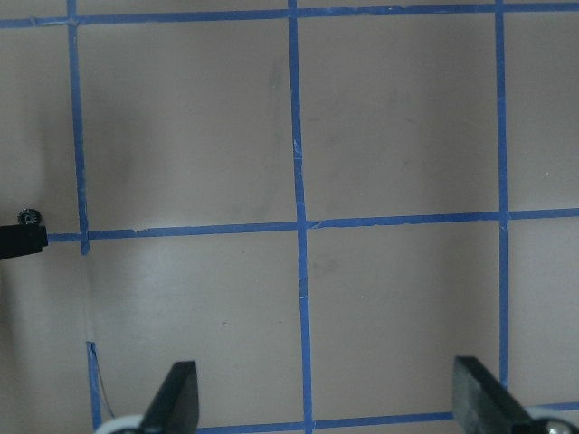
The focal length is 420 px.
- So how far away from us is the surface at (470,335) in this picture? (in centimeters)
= 50.3
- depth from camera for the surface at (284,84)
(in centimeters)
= 47.4
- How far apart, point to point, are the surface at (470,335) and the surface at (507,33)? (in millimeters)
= 356
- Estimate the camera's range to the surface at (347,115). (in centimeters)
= 48.0
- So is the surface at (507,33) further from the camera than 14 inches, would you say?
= Yes.
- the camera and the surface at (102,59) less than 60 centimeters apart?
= Yes.
